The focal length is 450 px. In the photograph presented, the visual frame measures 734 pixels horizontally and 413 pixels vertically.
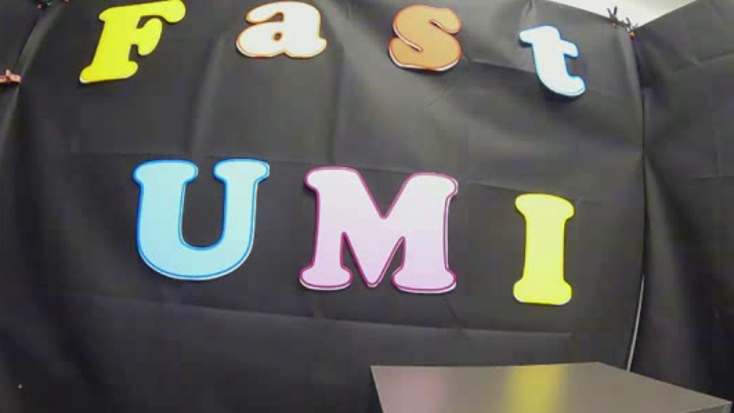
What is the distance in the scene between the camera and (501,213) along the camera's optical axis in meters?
1.062

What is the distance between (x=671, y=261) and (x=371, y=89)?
93.0cm

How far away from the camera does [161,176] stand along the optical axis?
995mm

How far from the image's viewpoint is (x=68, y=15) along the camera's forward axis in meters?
1.089

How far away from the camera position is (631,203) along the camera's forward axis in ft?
3.627

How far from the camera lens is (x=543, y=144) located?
1.118 meters

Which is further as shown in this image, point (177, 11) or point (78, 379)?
point (177, 11)

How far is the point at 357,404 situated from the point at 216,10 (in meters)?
1.241

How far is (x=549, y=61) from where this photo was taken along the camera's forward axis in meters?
1.179

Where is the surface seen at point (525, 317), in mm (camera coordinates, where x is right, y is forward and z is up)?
(386, 1010, -292)

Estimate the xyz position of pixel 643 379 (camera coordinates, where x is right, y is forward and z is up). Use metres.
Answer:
(0.386, 0.493, -0.250)

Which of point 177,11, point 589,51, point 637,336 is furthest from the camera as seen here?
point 589,51

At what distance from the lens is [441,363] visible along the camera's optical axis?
37.80 inches

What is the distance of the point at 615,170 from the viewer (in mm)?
1123

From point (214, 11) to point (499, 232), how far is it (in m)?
1.026

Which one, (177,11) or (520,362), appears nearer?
(520,362)

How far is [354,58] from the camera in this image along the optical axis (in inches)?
43.98

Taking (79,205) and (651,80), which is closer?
(79,205)

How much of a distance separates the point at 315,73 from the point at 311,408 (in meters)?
0.918

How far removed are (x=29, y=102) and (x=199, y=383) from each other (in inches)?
40.20

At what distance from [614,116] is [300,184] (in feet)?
2.996

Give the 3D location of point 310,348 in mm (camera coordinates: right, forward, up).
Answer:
(-124, 936, -354)

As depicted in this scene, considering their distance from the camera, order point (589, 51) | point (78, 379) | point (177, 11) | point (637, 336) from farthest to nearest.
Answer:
point (589, 51) → point (177, 11) → point (637, 336) → point (78, 379)
